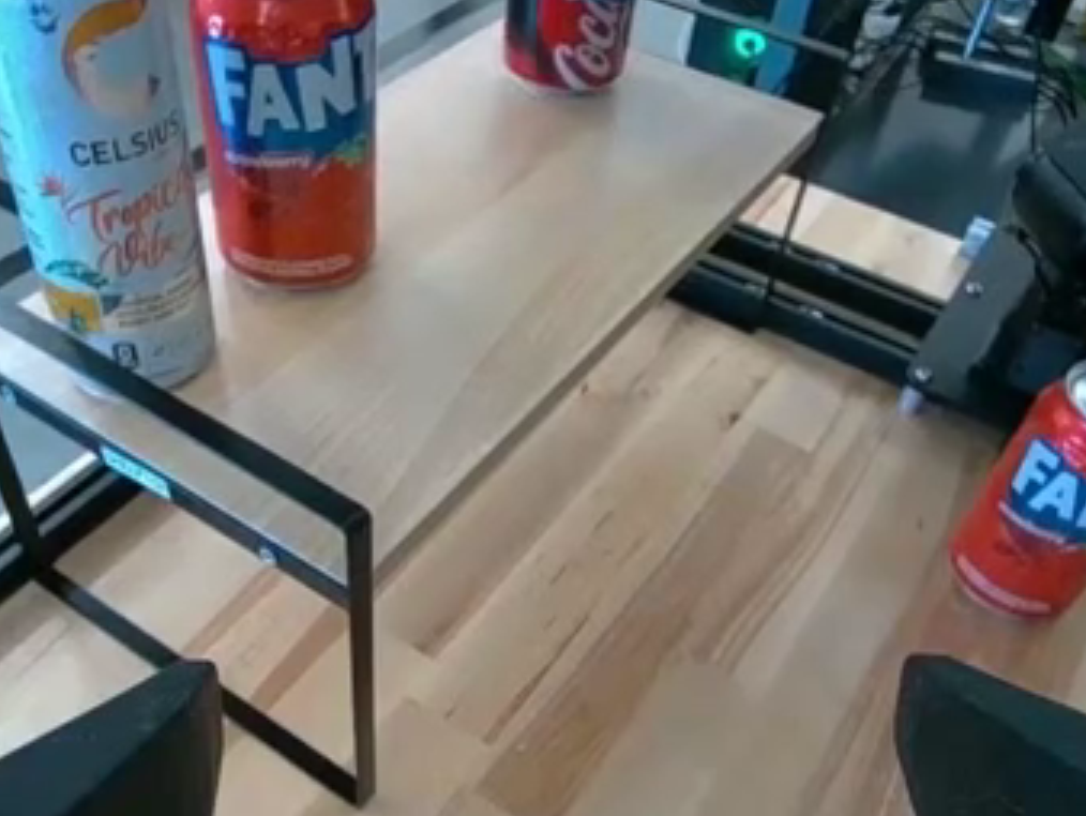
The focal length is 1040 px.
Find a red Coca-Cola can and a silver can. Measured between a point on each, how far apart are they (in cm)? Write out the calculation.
Red Coca-Cola can: pixel (563, 24), depth ≈ 51.4 cm
Silver can: pixel (62, 11), depth ≈ 27.6 cm
Difference across the image ≈ 19.3 cm
Depth difference = 51.4 - 27.6 = 23.8 cm
Straight-line distance = sqrt(difference across the image^2 + depth difference^2) = sqrt(19.3^2 + 23.8^2) = 30.6 cm
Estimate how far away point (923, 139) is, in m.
1.937
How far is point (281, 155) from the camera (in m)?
0.371
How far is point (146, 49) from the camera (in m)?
0.294
